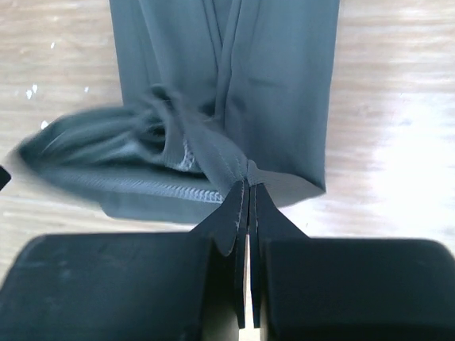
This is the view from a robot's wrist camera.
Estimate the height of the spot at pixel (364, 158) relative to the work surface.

about 0 mm

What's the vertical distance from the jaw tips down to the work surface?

about 138 mm

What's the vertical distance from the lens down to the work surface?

about 280 mm

